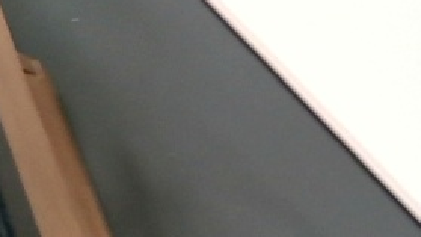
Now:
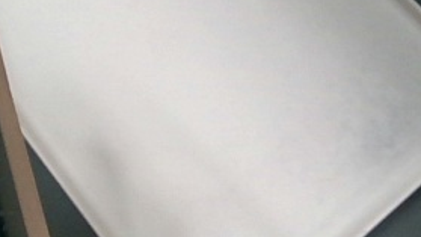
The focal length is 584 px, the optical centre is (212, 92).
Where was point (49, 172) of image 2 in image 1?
[289, 95]
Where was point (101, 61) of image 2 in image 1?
out of view
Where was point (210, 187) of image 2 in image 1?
out of view
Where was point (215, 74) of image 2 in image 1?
out of view
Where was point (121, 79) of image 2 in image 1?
out of view
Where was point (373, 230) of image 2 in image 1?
out of view
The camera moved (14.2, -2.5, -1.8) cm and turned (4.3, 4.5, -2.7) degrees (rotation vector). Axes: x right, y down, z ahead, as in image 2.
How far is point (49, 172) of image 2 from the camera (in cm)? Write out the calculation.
Same point in image 1: (289, 95)
Lens distortion: small
Corrected for the turn = (289, 95) rotated by (-4.3, -4.5, 2.7) degrees = (242, 141)
Parallax in x = 242 - 49 = 193 px
Pixels from centre = 242 - 212 = 30 px
Depth = (focal length · move right - pixels from centre · move ahead) / parallax = (584 · 14.2 - 30 · (-1.8)) / 193 = (8292.8 - (-54)) / 193 = 8346.8 / 193 = 43.2 cm
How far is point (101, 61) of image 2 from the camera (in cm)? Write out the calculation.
Same point in image 1: out of view, so can't triangulate
Estimated depth ≈ 43.7 cm
